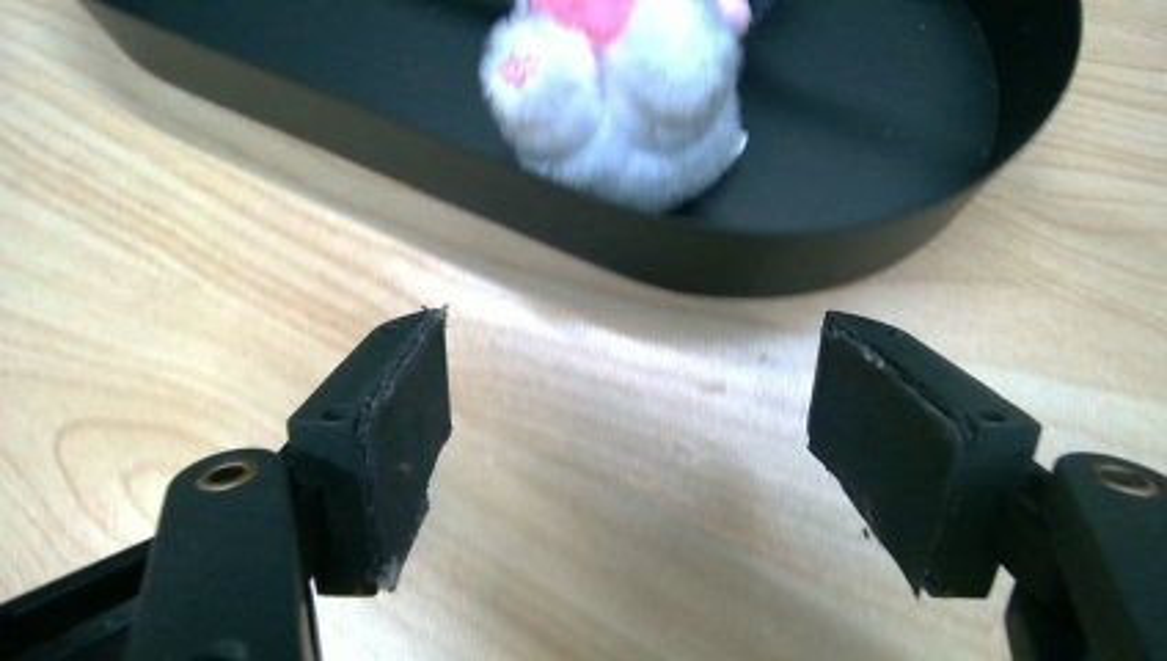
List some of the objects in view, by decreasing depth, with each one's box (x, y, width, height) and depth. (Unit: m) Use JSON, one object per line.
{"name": "black oval tray", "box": [83, 0, 999, 295], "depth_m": 0.161}
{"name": "white plush toy", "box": [479, 0, 272, 212], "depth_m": 0.114}

